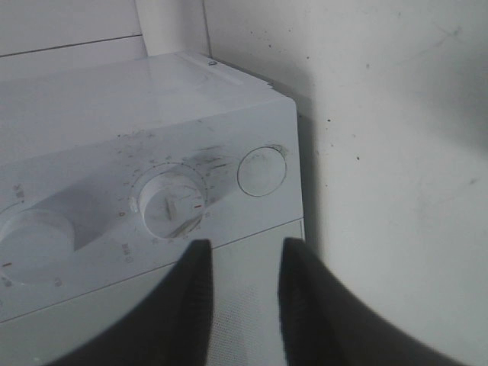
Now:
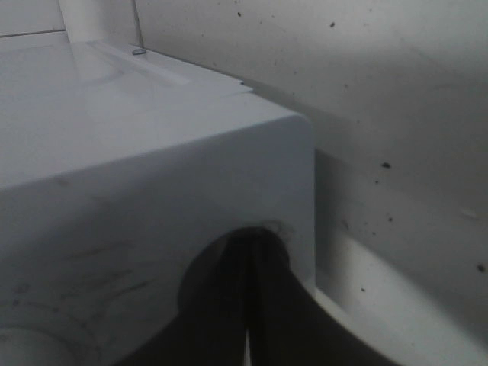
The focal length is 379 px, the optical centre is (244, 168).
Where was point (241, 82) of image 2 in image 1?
[267, 83]
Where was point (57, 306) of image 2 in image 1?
[194, 168]
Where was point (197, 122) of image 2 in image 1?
[245, 101]
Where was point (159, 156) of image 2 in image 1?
[231, 114]
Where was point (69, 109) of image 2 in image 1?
[189, 97]
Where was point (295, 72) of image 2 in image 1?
[295, 78]
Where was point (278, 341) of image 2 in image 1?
on the gripper
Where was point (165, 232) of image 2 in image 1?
[232, 144]
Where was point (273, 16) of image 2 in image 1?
[285, 49]
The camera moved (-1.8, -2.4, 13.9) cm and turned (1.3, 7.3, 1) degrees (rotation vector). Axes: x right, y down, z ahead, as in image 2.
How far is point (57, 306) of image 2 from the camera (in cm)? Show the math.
Same point in image 1: (194, 168)
Lens distortion: small
Corrected for the turn = (194, 168) rotated by (-1.3, -7.3, -1) degrees = (144, 178)
Disparity in y = 178 - 306 = -128 px
Pixels from centre = 178 - 168 = 10 px
Depth = (focal length * move down - pixels from centre * move ahead) / disparity = (379 * (-2.4) - 10 * 13.9) / (-128) = (-909.6 - 139) / (-128) = -1048.6 / (-128) = 8.2 cm
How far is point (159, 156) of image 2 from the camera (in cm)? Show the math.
Same point in image 1: (231, 114)
Lens distortion: small
Corrected for the turn = (231, 114) rotated by (-1.3, -7.3, -1) degrees = (181, 123)
Disparity in y = 123 - 156 = -33 px
Pixels from centre = 123 - 168 = -45 px
Depth = (focal length * move down - pixels from centre * move ahead) / disparity = (379 * (-2.4) - (-45) * 13.9) / (-33) = (-909.6 - (-625.5)) / (-33) = -284.1 / (-33) = 8.6 cm
